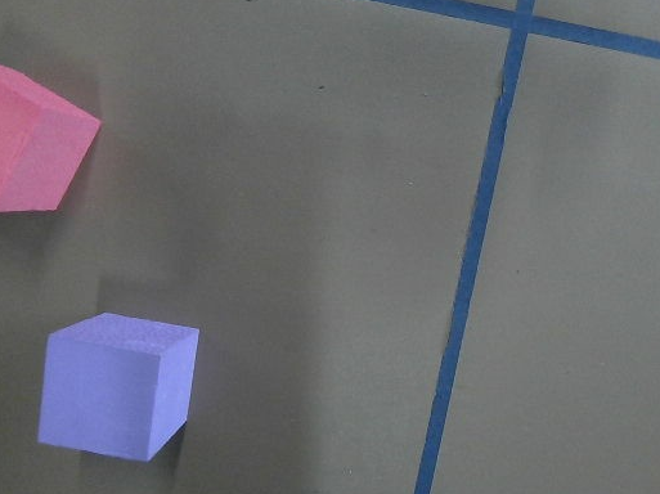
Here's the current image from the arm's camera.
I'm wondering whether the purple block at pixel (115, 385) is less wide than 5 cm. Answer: nope
